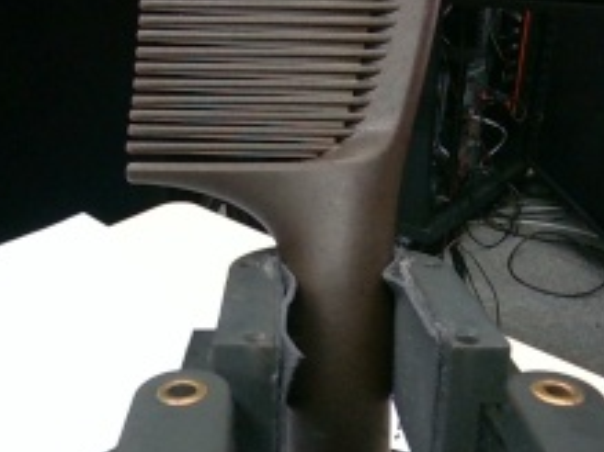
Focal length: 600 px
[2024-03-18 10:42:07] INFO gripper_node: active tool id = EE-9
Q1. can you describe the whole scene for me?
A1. a gripper with dark grey, padded jaws is at the bottom of the view, with a brown comb standing between them and its teeth pointing left. behind it is a bright white surface against a dark background. on the right, loose cables lie on a grey floor near some dark equipment with wires.

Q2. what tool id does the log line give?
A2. EE-9

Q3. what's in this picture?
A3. a brown comb is held upright between the dark grey jaws of a gripper, with a white surface and some cables behind it.

Q4. Camera distance of point (368, 254)? Report lengths in inches. Reply in plain English.
A4. I'd say 3.8 in.

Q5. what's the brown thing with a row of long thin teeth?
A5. it's a comb.

